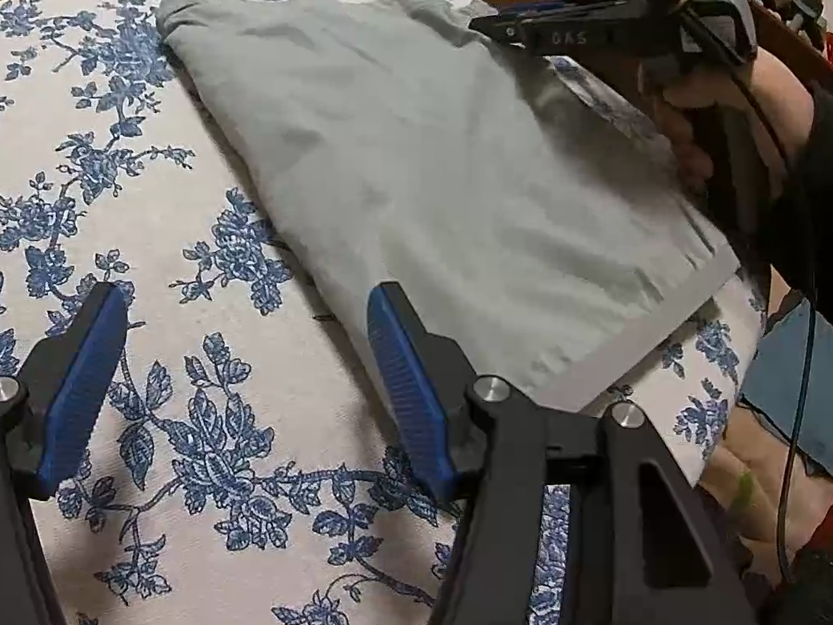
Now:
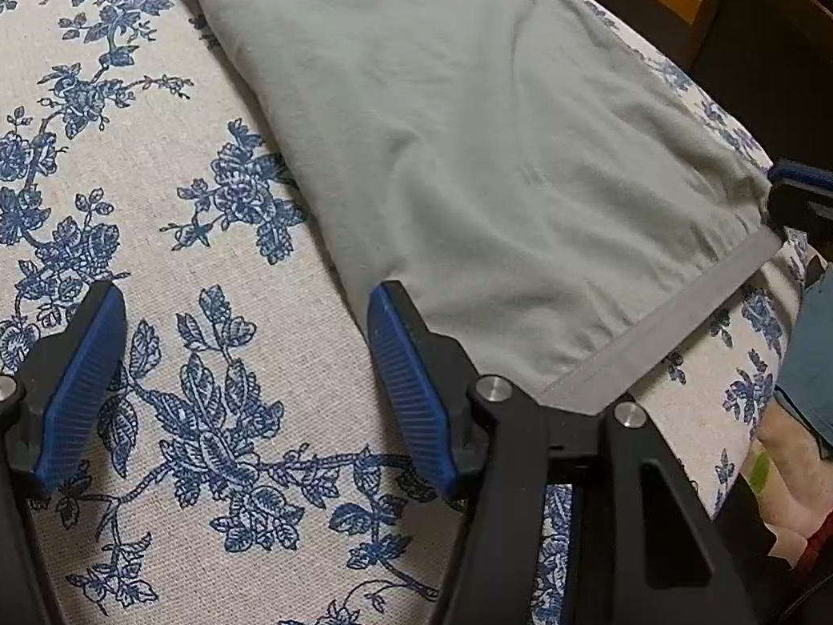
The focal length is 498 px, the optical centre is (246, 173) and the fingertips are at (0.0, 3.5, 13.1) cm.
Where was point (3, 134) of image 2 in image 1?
[27, 197]
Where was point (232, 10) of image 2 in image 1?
[224, 88]
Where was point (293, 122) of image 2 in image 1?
[282, 188]
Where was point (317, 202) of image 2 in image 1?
[301, 262]
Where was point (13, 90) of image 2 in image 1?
[33, 155]
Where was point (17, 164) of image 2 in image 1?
[41, 225]
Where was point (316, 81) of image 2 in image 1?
[302, 148]
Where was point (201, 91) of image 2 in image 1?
[201, 162]
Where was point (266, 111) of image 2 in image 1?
[257, 181]
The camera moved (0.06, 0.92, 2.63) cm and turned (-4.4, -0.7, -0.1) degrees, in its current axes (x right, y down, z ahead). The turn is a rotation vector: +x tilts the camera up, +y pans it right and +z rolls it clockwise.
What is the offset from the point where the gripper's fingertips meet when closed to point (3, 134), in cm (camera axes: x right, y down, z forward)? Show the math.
Same point in image 1: (27, 197)
Lens distortion: too large to triangulate
Depth ≈ 16.6 cm
Right of the camera ≈ -8.9 cm
Down from the camera ≈ -1.5 cm
From the fingertips = (right, down, depth) - fingertips = (-8.9, -1.5, 16.6) - (0.0, 3.5, 13.1) = (-8.9, -5.0, 3.5) cm
Between the fingers? no
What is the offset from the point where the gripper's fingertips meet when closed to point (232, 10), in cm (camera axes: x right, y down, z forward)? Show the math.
Same point in image 1: (224, 88)
Lens distortion: too large to triangulate
Depth ≈ 18.3 cm
Right of the camera ≈ -0.5 cm
Down from the camera ≈ -6.2 cm
From the fingertips = (right, down, depth) - fingertips = (-0.5, -6.2, 18.3) - (0.0, 3.5, 13.1) = (-0.5, -9.7, 5.2) cm
Between the fingers? no
